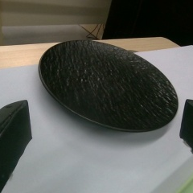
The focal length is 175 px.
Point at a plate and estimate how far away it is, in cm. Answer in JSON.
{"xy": [107, 82], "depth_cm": 26.7}
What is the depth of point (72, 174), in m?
0.158
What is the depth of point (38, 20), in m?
1.391
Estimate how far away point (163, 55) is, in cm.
43.9
